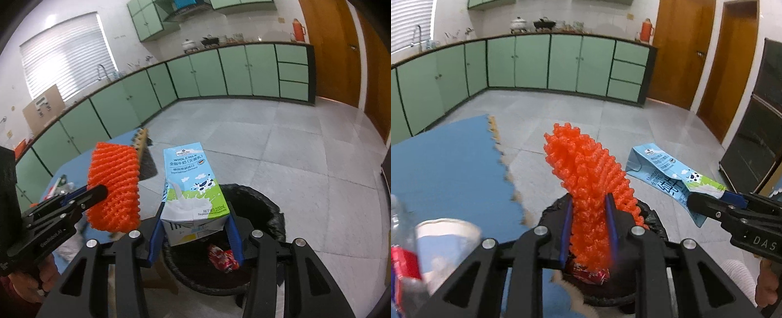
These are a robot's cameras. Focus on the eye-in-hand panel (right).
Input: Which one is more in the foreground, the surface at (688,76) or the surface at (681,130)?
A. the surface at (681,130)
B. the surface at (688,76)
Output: A
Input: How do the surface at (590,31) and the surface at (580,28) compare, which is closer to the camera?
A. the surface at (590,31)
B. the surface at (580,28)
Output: B
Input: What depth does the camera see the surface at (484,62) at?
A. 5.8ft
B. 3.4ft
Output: A
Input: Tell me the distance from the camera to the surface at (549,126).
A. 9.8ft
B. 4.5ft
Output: B
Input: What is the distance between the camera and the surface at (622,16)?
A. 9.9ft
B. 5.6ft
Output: B
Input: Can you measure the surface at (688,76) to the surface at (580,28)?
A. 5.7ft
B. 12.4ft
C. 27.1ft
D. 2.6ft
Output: A
